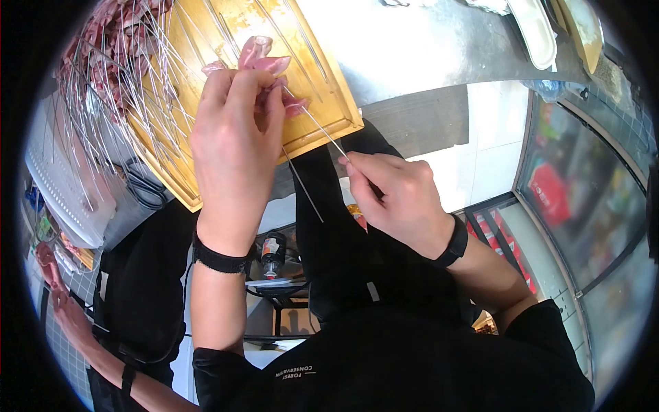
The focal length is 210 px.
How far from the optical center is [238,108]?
107 mm

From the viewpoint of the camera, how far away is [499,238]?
133.4 centimetres

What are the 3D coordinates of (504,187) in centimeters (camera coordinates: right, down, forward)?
(138.3, -20.0, 140.5)

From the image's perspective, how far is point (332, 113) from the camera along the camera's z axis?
197 mm

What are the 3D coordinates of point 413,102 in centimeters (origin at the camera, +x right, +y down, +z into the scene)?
(35.7, -54.7, 91.8)

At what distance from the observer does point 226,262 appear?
0.16 meters

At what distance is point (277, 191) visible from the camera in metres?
1.20

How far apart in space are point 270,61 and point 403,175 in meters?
0.15

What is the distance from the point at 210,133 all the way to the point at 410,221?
177 mm

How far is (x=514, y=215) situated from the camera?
138.8 centimetres

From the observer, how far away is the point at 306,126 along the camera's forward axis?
20.3 centimetres

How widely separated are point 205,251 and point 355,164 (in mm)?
161

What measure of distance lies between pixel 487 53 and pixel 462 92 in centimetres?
97.1

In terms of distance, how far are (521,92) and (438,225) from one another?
1442 millimetres

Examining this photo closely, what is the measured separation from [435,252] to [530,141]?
156.4 cm

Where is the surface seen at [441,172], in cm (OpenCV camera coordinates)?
(65.0, -25.4, 126.3)

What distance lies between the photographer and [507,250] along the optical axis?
1.25m

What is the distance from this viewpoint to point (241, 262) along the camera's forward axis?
0.17 meters
